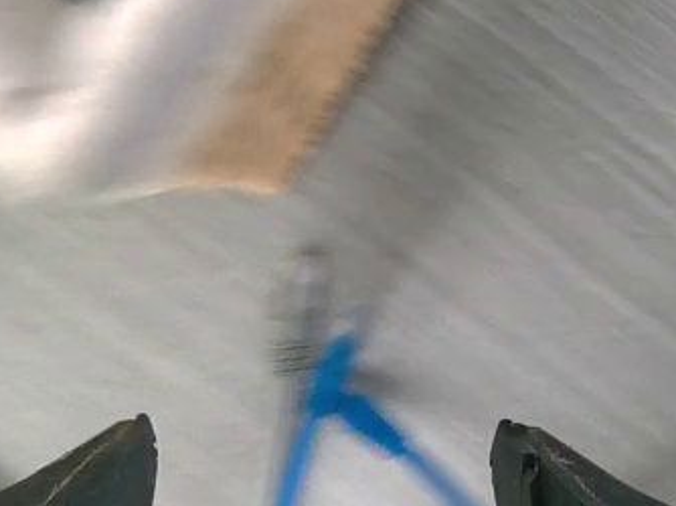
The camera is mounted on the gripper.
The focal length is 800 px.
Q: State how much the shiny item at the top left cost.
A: Can't tell from the photo.
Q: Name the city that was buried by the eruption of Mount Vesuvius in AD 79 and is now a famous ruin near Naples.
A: Pompeii was the Roman city buried by that eruption.
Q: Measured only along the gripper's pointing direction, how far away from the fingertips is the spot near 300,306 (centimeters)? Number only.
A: 11.1
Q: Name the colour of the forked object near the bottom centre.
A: Blue.
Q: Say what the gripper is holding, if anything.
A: Nothing; the gripper is empty.
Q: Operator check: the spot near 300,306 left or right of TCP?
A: left
